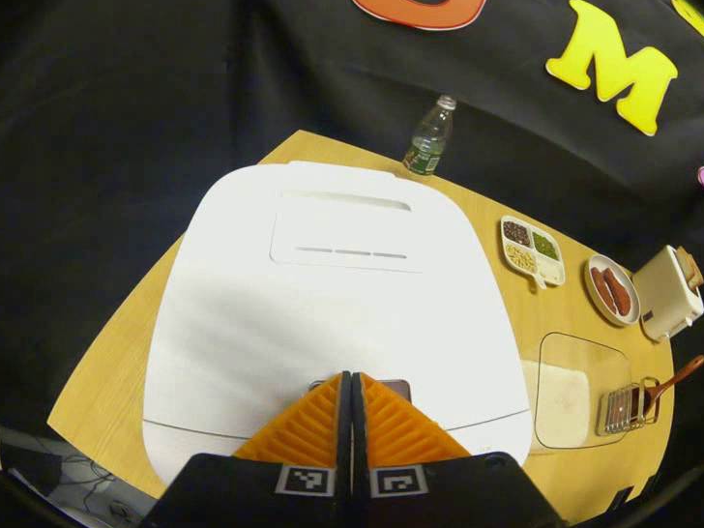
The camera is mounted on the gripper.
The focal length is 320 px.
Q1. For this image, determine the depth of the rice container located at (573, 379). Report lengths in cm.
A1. 31.6 cm

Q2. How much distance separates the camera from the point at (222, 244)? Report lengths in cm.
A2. 19.8 cm

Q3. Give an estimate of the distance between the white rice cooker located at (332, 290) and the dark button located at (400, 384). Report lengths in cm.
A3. 7.8 cm

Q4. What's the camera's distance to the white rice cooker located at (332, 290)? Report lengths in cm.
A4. 19.3 cm

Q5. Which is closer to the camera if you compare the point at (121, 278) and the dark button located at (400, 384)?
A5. the dark button located at (400, 384)

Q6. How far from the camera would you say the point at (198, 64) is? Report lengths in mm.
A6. 445 mm

